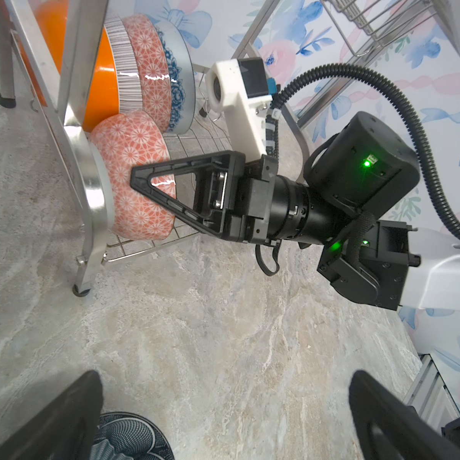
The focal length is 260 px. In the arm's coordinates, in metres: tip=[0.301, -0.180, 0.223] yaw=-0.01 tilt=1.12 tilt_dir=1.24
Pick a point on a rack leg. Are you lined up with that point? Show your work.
Rack leg: pixel (0, 16)
Spot straight below the gripper: (103, 399)
Gap right in the picture: about -0.170 m
Gap up in the picture: about 0.270 m
Picture right, in the arm's axes = (cos(yaw), sin(yaw)) = (cos(-0.01), sin(-0.01)) = (1.000, -0.010)
Picture up, in the arm's axes = (-sin(yaw), cos(yaw)) = (0.010, 1.000)
Move = gap right * picture right + gap up * picture up = -0.170 * (1.000, -0.010) + 0.270 * (0.010, 1.000) = (-0.167, 0.272) m
New position = tip + move = (0.301, -0.180) + (-0.167, 0.272) = (0.134, 0.092) m
Distance to move = sqrt((-0.167)^2 + 0.272^2) = 0.319 m
Lined up (within 0.02 m)? 0.319 >= 0.02, so no
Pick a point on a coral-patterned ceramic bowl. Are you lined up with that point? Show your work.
Coral-patterned ceramic bowl: pixel (125, 138)
Spot straight below the gripper: (103, 399)
Gap right in the picture: about -0.051 m, ignoring height (the point only appears right of the landing spot because of the viewpoint)
Gap up in the picture: about 0.160 m
Picture right, in the arm's axes = (cos(yaw), sin(yaw)) = (cos(-0.01), sin(-0.01)) = (1.000, -0.010)
Picture up, in the arm's axes = (-sin(yaw), cos(yaw)) = (0.010, 1.000)
Move = gap right * picture right + gap up * picture up = -0.051 * (1.000, -0.010) + 0.160 * (0.010, 1.000) = (-0.049, 0.161) m
New position = tip + move = (0.301, -0.180) + (-0.049, 0.161) = (0.252, -0.019) m
Distance to move = sqrt((-0.049)^2 + 0.161^2) = 0.168 m
Lined up (within 0.02 m)? 0.168 >= 0.02, so no
